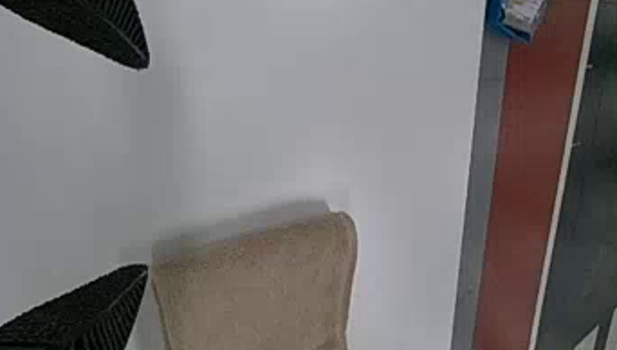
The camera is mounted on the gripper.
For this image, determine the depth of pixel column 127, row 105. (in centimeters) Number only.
24.8
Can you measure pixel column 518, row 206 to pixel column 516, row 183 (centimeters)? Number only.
17.5
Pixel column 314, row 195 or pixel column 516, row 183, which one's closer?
pixel column 314, row 195
